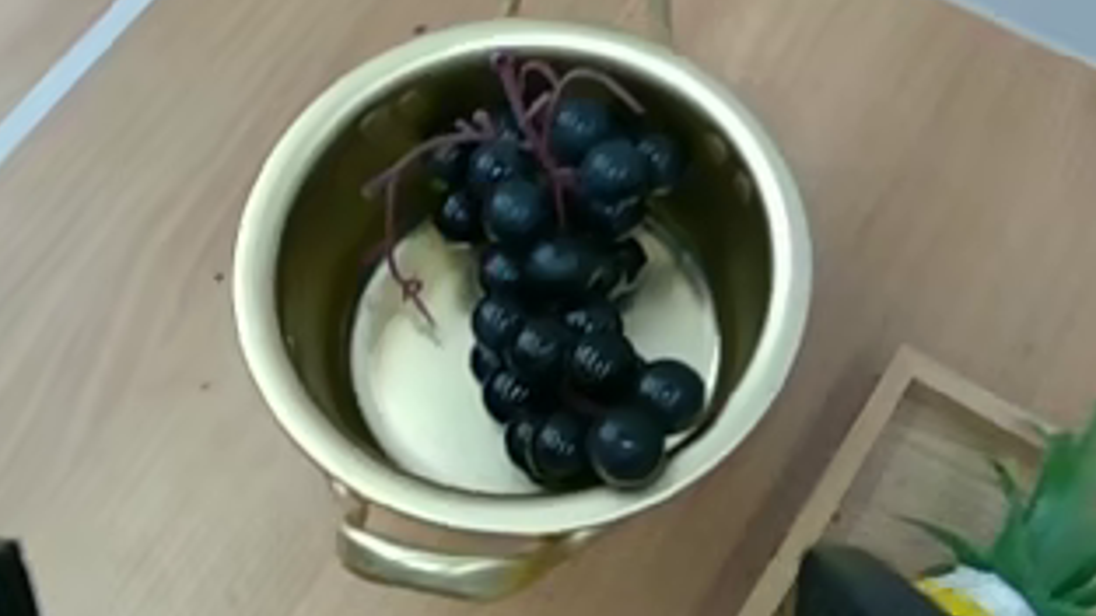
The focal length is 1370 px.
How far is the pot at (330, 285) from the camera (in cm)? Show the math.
Real size: about 16.4 cm
Opposite edges: (273, 413), (756, 122)
Apparent size = sqrt((756 - 273)^2 + (413 - 122)^2) = 564 px
Distance = focal length * real size / apparent size = 1370 * 16.4 / 564 = 39.8 cm
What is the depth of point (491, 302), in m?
0.406
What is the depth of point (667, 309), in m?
0.442
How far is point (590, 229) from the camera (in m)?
0.419
